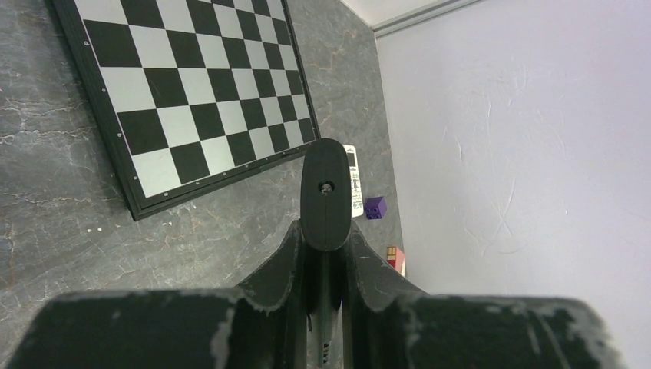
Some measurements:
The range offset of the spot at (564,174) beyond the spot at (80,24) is 18.5 inches.
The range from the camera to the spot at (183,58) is 12.6 inches.
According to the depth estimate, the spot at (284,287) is 3.1 inches from the camera.
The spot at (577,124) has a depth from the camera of 27.5 inches.
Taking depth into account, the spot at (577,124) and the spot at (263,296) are 33.2 inches apart.
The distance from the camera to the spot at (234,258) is 14.7 inches.
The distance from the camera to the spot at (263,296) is 2.8 inches.
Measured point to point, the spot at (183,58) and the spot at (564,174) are 30.3 inches apart.
